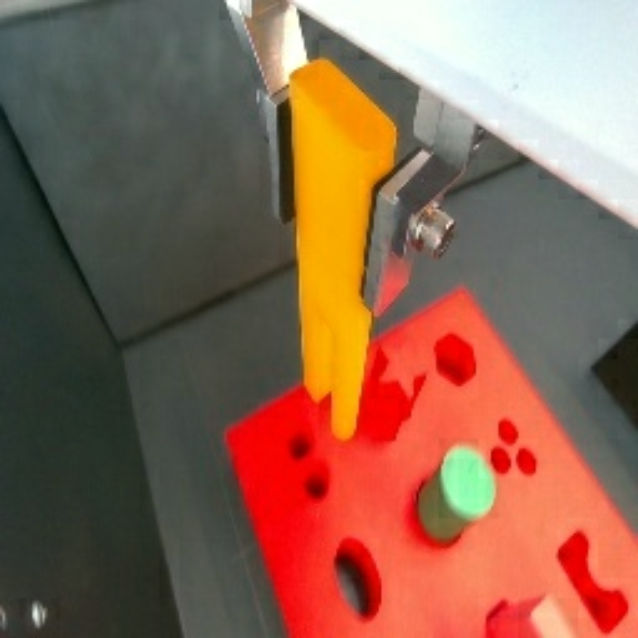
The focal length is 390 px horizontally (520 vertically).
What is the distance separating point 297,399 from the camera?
0.30 metres

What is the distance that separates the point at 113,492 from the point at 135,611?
0.201 ft

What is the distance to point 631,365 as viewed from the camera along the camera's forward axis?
34.8 centimetres

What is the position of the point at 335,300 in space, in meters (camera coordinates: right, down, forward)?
(0.009, -0.006, 0.156)

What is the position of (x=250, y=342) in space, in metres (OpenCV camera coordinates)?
(-0.059, 0.015, 0.377)

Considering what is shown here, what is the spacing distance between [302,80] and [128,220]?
0.28 metres

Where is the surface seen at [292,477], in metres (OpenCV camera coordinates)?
(-0.013, 0.082, 0.275)

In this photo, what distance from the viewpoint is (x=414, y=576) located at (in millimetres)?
251

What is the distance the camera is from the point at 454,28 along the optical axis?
0.245ft

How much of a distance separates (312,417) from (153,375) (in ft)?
0.52

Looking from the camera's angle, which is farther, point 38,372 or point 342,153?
point 38,372

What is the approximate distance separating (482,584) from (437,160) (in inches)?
9.07

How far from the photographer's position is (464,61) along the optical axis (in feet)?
0.24

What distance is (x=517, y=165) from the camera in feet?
1.68

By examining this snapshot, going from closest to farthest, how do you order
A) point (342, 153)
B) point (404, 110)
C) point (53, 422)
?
point (342, 153)
point (53, 422)
point (404, 110)

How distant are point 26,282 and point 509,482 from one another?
35.6 centimetres

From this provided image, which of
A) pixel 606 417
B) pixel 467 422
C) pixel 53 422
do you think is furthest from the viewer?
pixel 606 417

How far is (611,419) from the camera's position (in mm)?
361

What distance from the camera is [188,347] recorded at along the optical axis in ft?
1.22

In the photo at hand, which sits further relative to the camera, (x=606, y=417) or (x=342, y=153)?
(x=606, y=417)

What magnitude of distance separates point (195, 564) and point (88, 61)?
0.31 metres

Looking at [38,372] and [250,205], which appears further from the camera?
[250,205]

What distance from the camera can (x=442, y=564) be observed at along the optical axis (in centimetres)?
25.5
